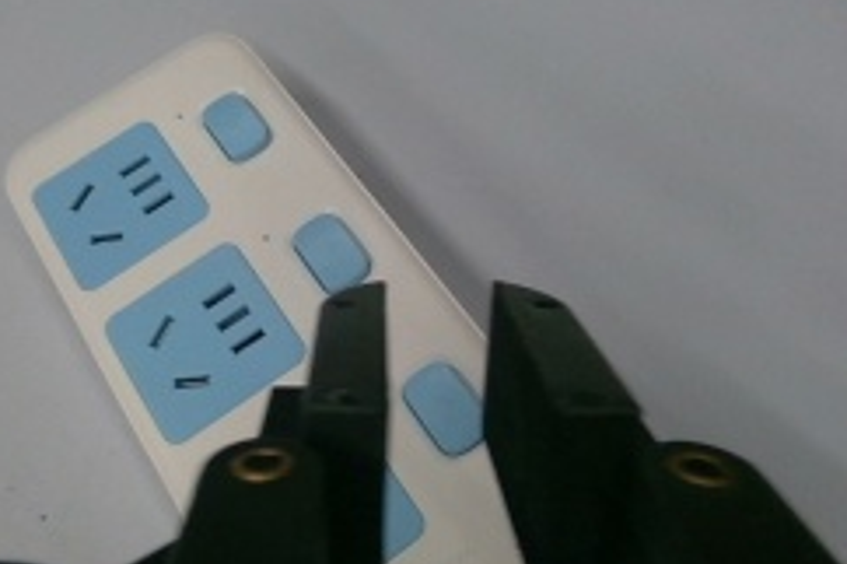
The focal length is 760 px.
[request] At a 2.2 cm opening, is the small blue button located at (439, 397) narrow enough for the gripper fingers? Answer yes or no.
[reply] yes
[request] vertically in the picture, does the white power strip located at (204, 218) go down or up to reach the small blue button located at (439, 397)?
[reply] down
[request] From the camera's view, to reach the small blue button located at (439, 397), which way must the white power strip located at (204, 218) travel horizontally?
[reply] right
